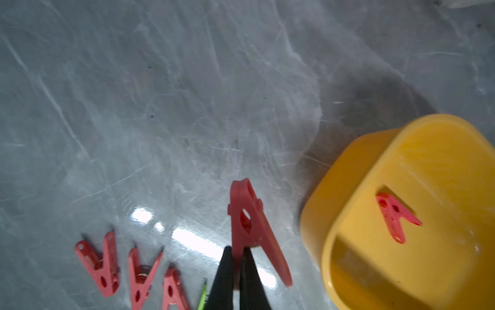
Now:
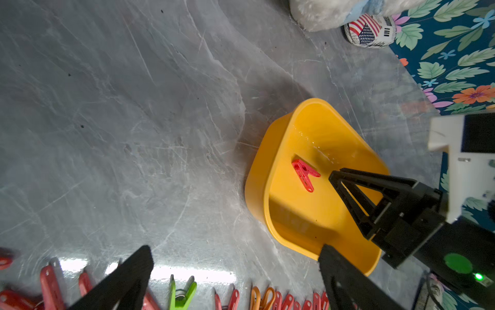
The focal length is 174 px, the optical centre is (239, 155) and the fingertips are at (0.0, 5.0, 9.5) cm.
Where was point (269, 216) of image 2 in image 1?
[328, 258]
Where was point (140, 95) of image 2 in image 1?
[206, 91]
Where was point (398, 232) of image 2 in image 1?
out of view
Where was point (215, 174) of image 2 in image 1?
[268, 187]
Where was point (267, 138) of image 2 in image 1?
[347, 157]
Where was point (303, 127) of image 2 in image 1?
[411, 153]
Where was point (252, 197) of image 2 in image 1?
[309, 227]
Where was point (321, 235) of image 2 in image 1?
[402, 303]
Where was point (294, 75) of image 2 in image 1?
[407, 75]
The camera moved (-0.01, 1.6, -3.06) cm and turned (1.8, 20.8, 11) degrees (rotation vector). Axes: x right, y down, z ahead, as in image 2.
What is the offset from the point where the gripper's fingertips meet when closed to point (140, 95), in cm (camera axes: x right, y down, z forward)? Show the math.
In image 1: (206, 91)
Lens distortion: small
Corrected for the turn = (206, 91) rotated by (-1.8, -20.8, -11) degrees = (120, 102)
Disparity in x = 120 - 140 = -20 px
Pixels from centre = 120 - 239 = -119 px
Depth = (focal length * move right - pixels from centre * move ahead) / disparity = (174 * (-0.01) - (-119) * (-3.06)) / (-20) = (-1.74 - 364.14) / (-20) = -365.88 / (-20) = 18.3 cm
Right of the camera ~ -10.4 cm
Down from the camera ~ -5.9 cm
From the fingertips = (right, down, depth) - fingertips = (-10.4, -5.9, 18.3) - (0.0, 5.0, 9.5) = (-10.4, -10.9, 8.8) cm
Would the fingertips close on that exact spot? no
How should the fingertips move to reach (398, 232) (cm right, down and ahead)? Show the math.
In image 1: out of view, so can't triangulate
Depth ~ 15.9 cm
Right of the camera ~ 14.6 cm
Down from the camera ~ 6.6 cm
From the fingertips = (right, down, depth) - fingertips = (14.6, 6.6, 15.9) - (0.0, 5.0, 9.5) = (14.6, 1.6, 6.4) cm
Would the fingertips close on that exact spot? no
